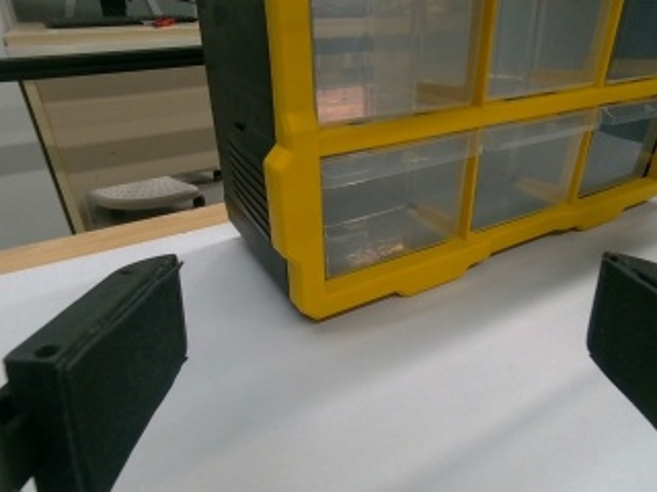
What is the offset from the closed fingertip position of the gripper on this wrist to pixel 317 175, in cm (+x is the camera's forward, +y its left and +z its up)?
(11.7, 1.8, 4.4)

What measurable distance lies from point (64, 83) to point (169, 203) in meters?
0.54

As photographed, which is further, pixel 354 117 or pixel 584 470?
pixel 354 117

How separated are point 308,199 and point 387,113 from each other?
6.9 centimetres

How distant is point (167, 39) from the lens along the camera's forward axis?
47.13 inches

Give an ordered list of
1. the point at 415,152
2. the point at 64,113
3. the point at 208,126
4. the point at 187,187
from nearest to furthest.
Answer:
the point at 415,152 → the point at 64,113 → the point at 208,126 → the point at 187,187

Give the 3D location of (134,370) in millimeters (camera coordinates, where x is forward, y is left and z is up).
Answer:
(77, 33, -21)

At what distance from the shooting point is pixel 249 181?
0.29m

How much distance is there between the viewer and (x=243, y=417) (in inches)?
8.82

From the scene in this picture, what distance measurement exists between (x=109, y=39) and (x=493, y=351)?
1255 millimetres

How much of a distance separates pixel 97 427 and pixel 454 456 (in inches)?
6.94

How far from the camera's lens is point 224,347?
0.885 feet

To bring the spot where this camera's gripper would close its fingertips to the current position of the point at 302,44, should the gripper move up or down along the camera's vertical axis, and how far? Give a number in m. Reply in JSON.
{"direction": "up", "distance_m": 0.100}

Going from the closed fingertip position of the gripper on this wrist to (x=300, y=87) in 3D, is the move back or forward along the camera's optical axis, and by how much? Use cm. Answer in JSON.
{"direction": "forward", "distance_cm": 9.8}

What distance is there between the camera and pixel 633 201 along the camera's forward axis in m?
0.41

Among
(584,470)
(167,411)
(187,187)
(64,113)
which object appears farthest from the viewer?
(187,187)

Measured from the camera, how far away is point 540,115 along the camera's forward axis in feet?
1.00

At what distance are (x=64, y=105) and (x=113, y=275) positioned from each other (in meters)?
1.33

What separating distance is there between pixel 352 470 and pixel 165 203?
1.54 metres

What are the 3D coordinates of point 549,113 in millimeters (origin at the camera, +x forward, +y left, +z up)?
(307, -154, 93)

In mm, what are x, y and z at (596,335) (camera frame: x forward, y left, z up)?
(92, -57, -19)

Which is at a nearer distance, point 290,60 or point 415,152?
point 290,60

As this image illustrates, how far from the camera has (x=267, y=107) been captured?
0.23 meters

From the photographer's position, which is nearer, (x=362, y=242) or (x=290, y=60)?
(x=290, y=60)

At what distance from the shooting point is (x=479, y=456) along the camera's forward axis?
0.20m

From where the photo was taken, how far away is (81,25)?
4.333 feet

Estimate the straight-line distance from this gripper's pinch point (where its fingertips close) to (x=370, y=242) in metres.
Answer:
0.18
